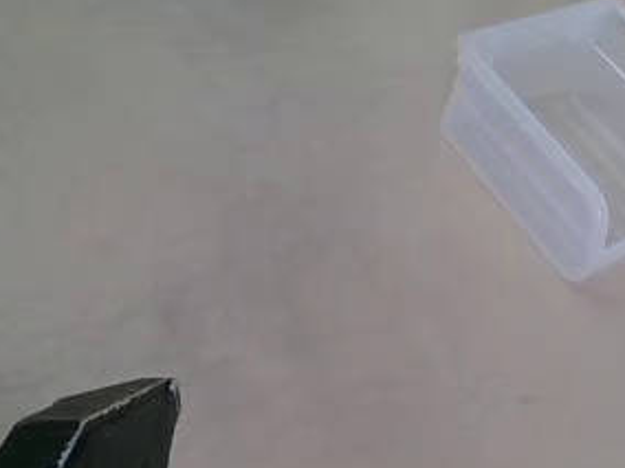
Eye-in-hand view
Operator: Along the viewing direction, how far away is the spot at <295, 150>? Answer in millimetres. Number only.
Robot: 349
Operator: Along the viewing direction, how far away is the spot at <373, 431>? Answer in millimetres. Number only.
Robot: 280
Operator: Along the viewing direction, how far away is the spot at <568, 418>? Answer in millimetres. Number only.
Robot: 299
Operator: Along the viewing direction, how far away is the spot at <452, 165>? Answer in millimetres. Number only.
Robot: 364
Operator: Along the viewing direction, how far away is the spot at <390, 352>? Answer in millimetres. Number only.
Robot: 302
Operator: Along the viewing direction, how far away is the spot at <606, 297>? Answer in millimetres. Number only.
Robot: 340
